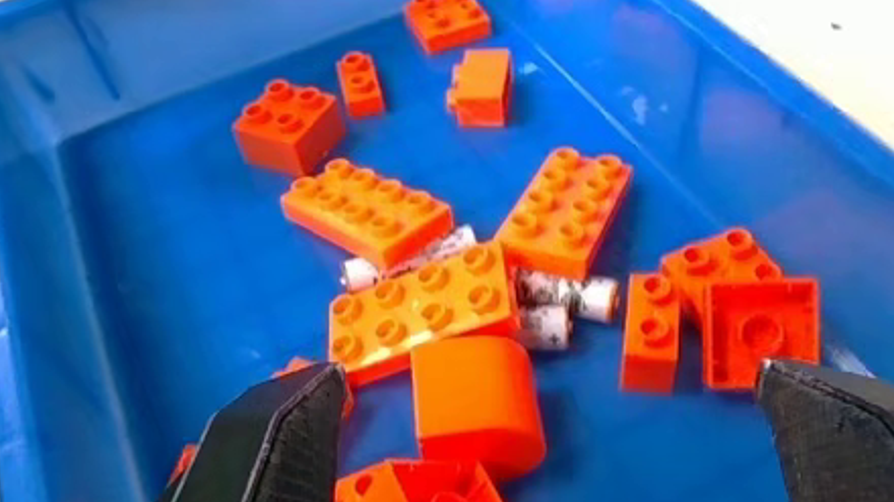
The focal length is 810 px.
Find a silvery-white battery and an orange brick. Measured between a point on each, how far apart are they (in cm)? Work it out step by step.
Silvery-white battery: pixel (358, 277), depth ≈ 26.4 cm
Orange brick: pixel (553, 232), depth ≈ 25.4 cm
Offset in the image plane ≈ 6.4 cm
Depth offset = 26.4 - 25.4 = 1.0 cm
Distance = √(offset in the image plane² + depth offset²) = √(6.4² + 1.0²) = 6.5 cm
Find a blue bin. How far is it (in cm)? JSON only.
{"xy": [147, 287], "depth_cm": 28.1}
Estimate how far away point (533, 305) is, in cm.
25.2
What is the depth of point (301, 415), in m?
0.081
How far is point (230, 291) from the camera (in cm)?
27.6
